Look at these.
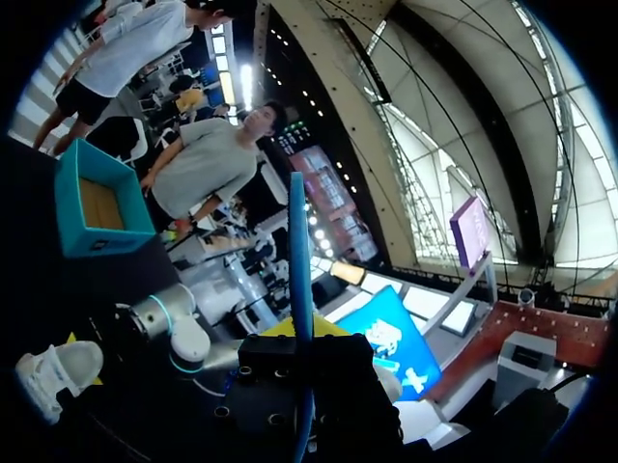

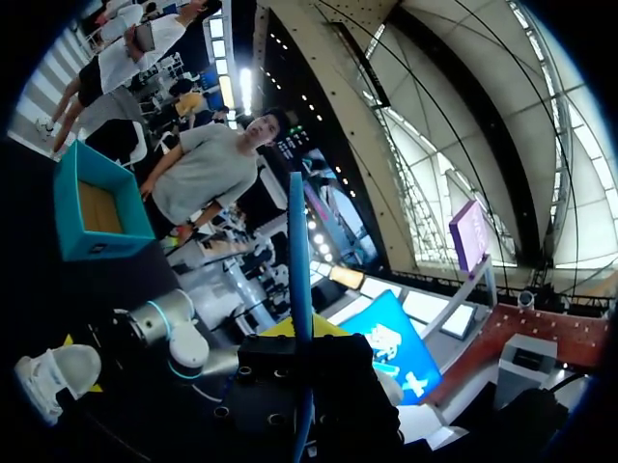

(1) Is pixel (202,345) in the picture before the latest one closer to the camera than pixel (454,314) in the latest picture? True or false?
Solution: true
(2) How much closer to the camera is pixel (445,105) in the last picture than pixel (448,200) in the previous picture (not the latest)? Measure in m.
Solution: 1.17 m
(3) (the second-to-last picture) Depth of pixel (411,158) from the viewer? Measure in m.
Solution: ~5.53 m
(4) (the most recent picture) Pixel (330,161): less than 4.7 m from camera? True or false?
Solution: false
